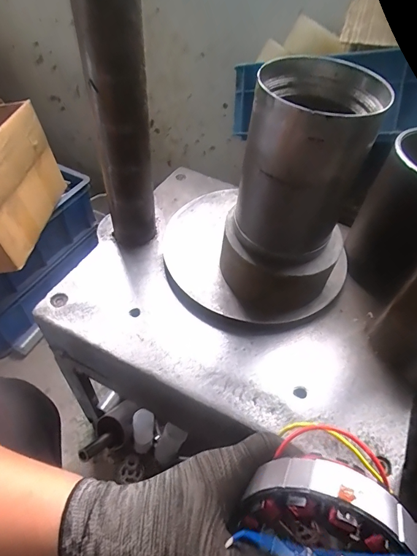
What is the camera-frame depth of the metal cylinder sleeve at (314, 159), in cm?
38.4
